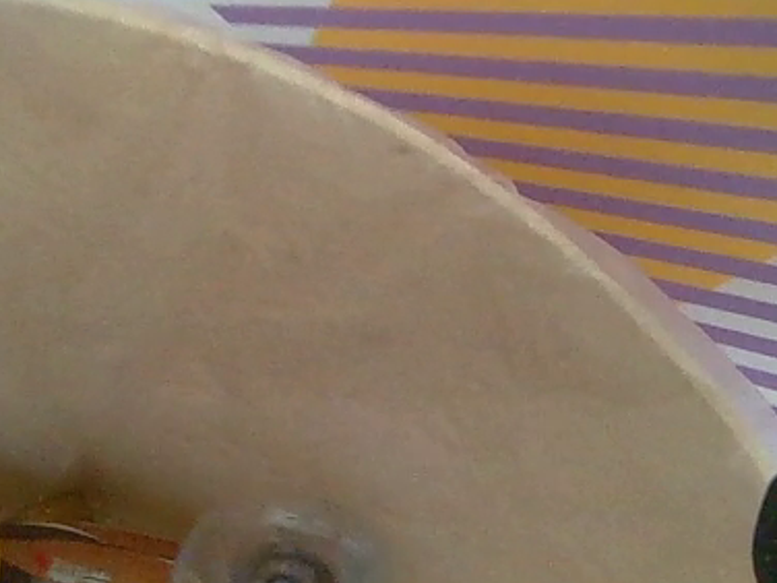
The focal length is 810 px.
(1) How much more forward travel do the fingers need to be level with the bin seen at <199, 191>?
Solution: Around 5.6 centimeters forward.
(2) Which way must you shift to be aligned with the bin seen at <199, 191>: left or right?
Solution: Easy: left.
